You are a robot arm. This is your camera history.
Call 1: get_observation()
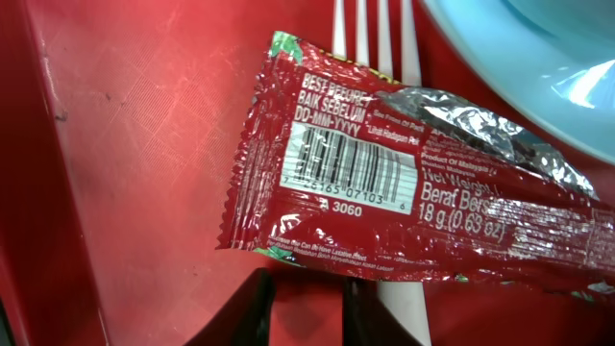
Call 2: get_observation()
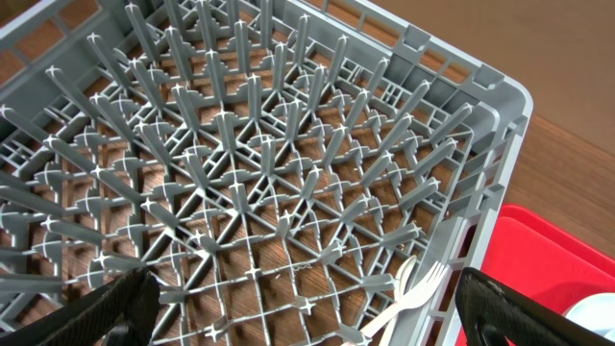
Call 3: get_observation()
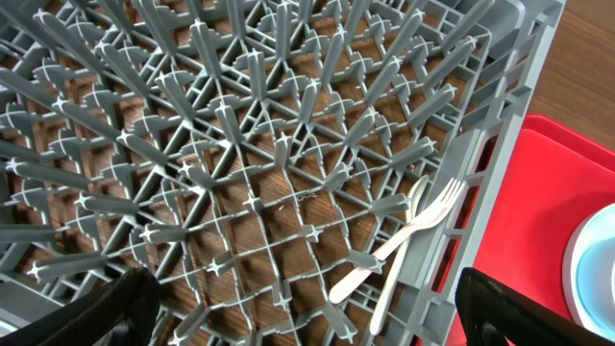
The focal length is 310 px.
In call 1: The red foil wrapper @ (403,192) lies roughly 0.042 m from the fingertips.
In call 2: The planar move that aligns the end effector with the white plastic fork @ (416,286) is 0.107 m right and 0.161 m down.
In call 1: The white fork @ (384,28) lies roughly 0.078 m from the fingertips.
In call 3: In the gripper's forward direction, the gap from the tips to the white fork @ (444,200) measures 0.168 m.
